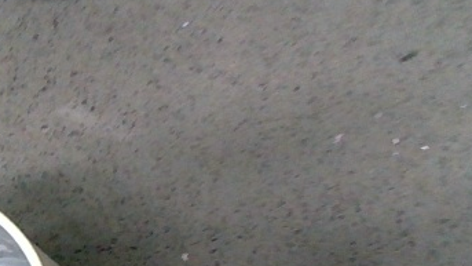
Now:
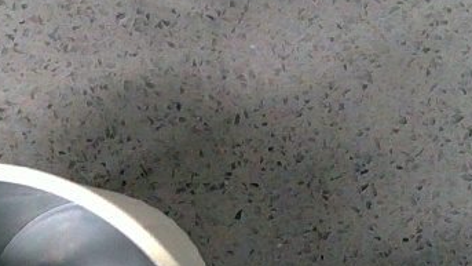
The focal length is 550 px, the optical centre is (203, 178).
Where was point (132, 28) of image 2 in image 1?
[52, 136]
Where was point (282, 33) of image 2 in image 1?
[158, 142]
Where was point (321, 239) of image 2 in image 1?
out of view
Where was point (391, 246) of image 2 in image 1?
out of view
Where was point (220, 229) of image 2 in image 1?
out of view
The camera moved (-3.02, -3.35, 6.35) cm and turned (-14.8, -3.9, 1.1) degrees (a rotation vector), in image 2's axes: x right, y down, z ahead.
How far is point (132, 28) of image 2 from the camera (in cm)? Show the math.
Same point in image 1: (52, 136)
Lens distortion: small
Corrected for the turn = (52, 136) rotated by (14.8, 3.9, -1.1) degrees = (83, -8)
Disparity in x = 83 - 132 = -49 px
Pixels from centre = 83 - 203 = -120 px
Depth = (focal length * move right - pixels from centre * move ahead) / disparity = (550 * (-3.02) - (-120) * 6.35) / (-49) = (-1661 - (-762)) / (-49) = -899 / (-49) = 18.3 cm
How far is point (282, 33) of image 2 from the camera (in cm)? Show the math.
Same point in image 1: (158, 142)
Lens distortion: small
Corrected for the turn = (158, 142) rotated by (14.8, 3.9, -1.1) degrees = (192, -6)
Disparity in x = 192 - 282 = -90 px
Pixels from centre = 192 - 203 = -11 px
Depth = (focal length * move right - pixels from centre * move ahead) / disparity = (550 * (-3.02) - (-11) * 6.35) / (-90) = (-1661 - (-69.85)) / (-90) = -1591.15 / (-90) = 17.7 cm
